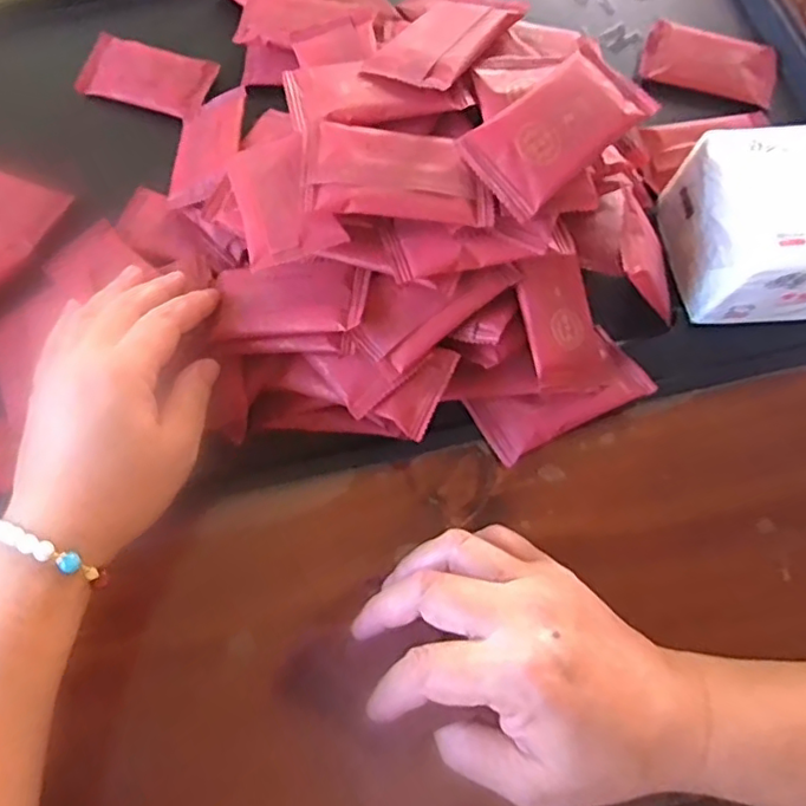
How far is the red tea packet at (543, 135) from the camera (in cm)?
33.0
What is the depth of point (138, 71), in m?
0.469
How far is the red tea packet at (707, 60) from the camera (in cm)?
47.6
